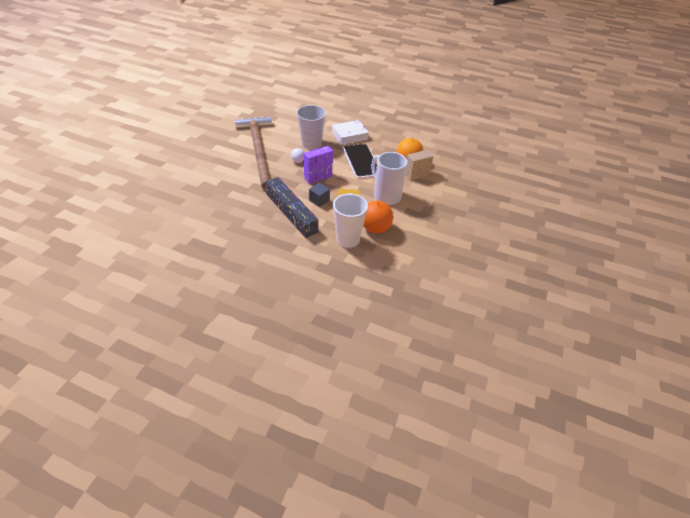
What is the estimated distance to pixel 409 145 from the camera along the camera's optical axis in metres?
1.322

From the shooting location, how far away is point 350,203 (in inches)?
43.66

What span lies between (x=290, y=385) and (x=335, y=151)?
0.760 m

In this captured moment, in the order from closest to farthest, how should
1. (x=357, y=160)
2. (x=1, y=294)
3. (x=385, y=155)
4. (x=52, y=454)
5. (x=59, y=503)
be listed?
(x=59, y=503) < (x=52, y=454) < (x=1, y=294) < (x=385, y=155) < (x=357, y=160)

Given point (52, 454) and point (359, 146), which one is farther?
point (359, 146)

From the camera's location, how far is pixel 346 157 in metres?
1.379

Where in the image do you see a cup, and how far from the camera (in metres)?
[349, 223], 1.062 metres

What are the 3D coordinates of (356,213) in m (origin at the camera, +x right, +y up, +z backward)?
(0.027, 0.108, -1.121)

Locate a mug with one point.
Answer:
[389, 177]

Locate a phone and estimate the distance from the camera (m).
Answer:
(360, 160), 1.361 m

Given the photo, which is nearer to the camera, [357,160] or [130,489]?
[130,489]

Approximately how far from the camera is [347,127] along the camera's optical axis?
1441 millimetres

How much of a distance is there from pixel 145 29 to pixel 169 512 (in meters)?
1.865

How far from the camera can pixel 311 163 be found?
1243 mm

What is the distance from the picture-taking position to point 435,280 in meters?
1.071

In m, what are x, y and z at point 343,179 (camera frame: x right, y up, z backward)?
(-0.004, 0.217, -1.309)

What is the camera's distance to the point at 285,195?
3.879 feet

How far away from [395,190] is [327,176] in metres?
0.206

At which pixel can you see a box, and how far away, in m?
[292, 207], 1.153 m

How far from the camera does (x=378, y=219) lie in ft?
3.659

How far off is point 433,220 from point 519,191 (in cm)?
28.3
